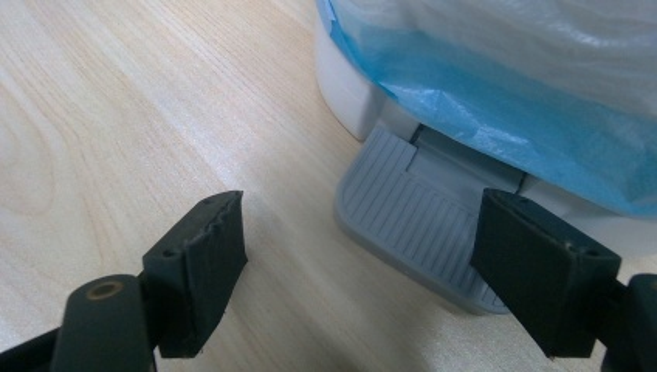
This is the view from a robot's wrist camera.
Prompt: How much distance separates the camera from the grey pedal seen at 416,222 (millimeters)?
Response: Its depth is about 111 mm.

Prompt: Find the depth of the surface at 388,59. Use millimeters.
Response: About 88 mm.

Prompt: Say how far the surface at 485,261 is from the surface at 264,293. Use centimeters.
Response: Roughly 6.4 cm in a straight line.

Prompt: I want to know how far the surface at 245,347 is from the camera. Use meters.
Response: Estimated at 0.095 m.

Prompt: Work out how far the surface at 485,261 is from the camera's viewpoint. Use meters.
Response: The surface at 485,261 sits about 0.086 m away.

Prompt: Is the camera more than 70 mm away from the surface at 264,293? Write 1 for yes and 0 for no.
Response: 1

